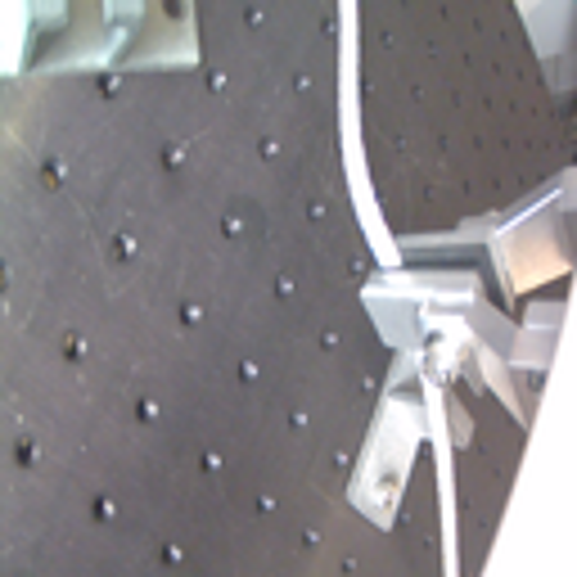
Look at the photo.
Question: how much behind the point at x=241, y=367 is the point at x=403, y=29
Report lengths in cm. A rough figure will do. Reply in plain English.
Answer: The additional distance from the camera to the point at x=403, y=29, beyond the point at x=241, y=367, is 5 centimetres.

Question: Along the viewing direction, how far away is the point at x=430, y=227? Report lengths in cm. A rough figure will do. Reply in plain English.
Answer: The point at x=430, y=227 is at a depth of 21 centimetres.

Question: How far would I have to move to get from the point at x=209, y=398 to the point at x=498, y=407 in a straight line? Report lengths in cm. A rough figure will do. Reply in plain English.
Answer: Straight-line distance, the point at x=209, y=398 to the point at x=498, y=407: 18 centimetres.

